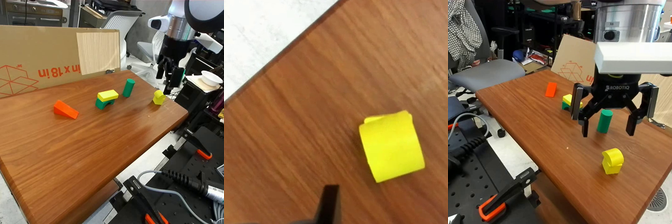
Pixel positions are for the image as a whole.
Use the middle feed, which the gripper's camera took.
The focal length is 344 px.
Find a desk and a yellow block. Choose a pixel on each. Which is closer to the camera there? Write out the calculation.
Desk: pixel (279, 143), depth ≈ 23.8 cm
Yellow block: pixel (392, 146), depth ≈ 18.6 cm
Comparison: 18.6 < 23.8
Answer: yellow block
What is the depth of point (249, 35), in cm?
93.6
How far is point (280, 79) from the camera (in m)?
0.232
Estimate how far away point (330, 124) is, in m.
0.235
